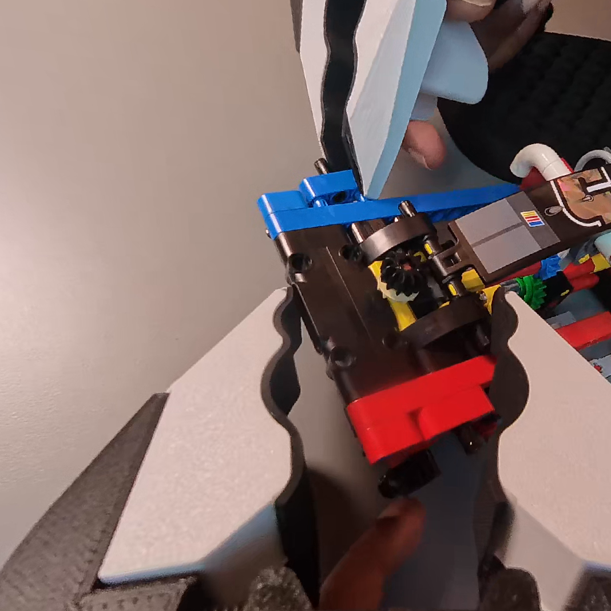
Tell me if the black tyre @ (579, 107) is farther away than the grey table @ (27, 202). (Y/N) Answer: Y
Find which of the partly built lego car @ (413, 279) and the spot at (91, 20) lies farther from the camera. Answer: the spot at (91, 20)
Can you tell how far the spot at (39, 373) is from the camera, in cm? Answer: 16.8 cm
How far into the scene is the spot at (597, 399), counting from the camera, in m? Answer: 0.079 m
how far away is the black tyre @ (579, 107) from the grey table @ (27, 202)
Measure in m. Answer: 0.275 m
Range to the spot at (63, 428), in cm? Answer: 15.8 cm
